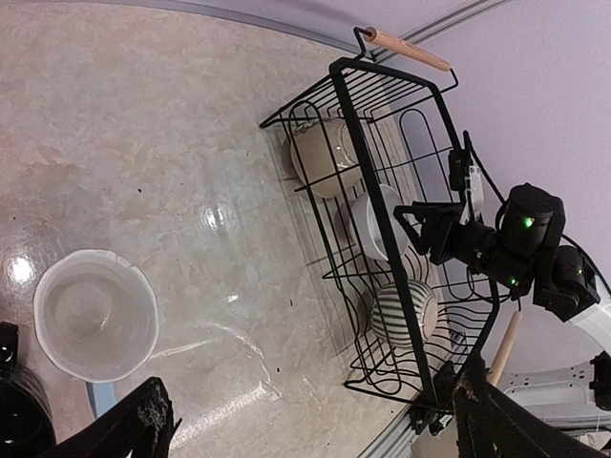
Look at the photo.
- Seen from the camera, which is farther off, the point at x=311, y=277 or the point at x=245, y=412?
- The point at x=311, y=277.
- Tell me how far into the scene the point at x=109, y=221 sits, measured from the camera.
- 11.2 in.
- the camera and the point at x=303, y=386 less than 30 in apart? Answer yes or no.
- Yes.
